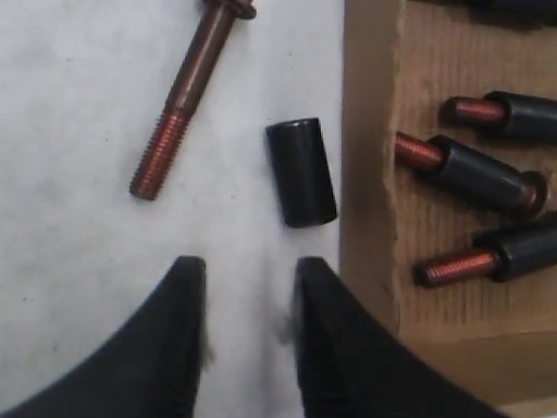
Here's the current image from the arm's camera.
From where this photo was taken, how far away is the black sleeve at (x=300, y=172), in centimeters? 16.3 centimeters
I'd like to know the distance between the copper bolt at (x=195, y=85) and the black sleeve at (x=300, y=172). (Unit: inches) 1.6 inches
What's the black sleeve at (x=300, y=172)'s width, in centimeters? 1.7 centimeters
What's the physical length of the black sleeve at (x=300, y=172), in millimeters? 33 millimeters
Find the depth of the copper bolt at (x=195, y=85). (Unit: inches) 6.2 inches
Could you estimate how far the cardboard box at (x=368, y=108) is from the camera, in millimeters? 164 millimeters
